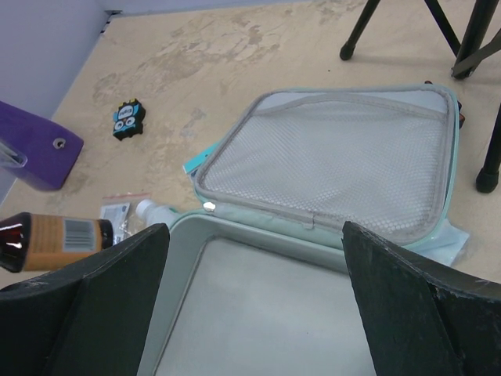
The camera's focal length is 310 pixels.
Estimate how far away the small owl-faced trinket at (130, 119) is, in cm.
55.8
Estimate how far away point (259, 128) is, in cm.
38.8
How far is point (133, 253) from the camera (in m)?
0.108
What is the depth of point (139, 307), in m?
0.113
